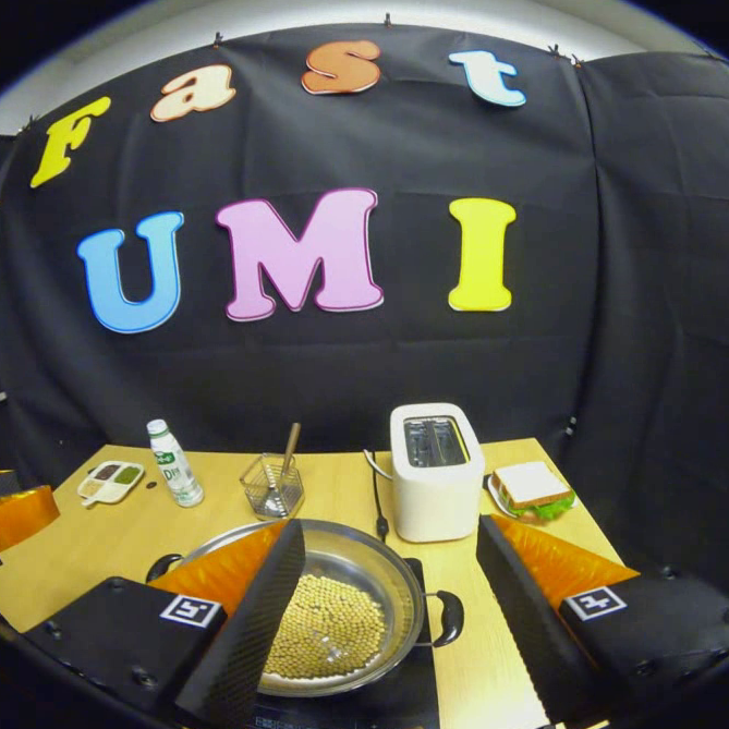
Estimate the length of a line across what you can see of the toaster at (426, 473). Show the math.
Physical size: about 12.4 cm
Edges: (390, 474), (484, 472)
Size in the image = sqrt((484 - 390)^2 + (474 - 472)^2) = 94 px
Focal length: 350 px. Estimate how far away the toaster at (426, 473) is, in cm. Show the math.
Distance from the camera = focal length * physical size / size in the image = 350 * 12.4 / 94 = 46.2 cm
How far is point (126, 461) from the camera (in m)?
0.712
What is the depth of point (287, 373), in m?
0.861
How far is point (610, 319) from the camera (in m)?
0.821
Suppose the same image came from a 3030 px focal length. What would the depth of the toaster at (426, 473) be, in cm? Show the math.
Distance from the camera = focal length * physical size / size in the image = 3030 * 12.4 / 94 = 399.7 cm
